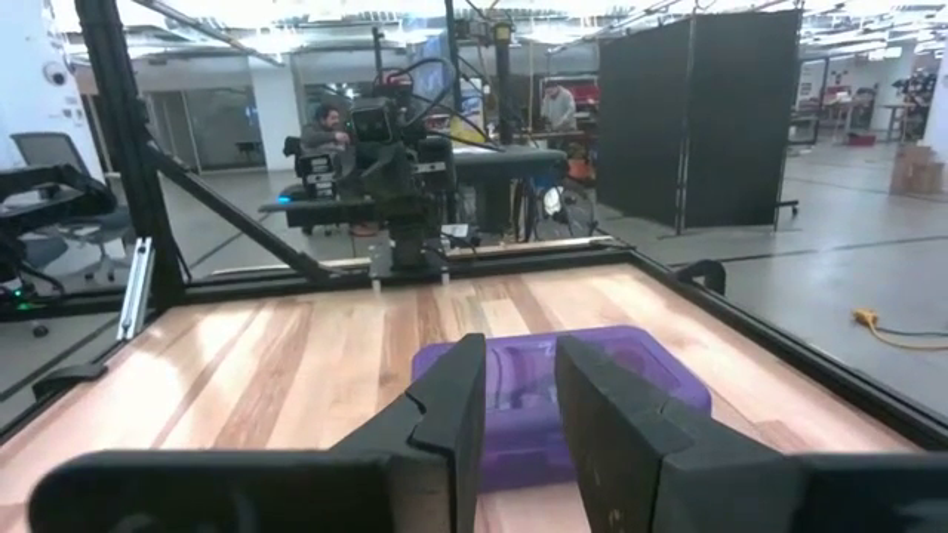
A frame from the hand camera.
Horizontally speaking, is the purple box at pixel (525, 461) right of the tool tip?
Yep.
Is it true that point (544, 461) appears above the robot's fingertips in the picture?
Nope.
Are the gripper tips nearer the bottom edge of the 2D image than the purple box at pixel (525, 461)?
Nope.
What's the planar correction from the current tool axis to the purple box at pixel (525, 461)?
Right 22 millimetres, then down 187 millimetres.
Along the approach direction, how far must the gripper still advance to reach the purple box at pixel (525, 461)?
~170 millimetres.
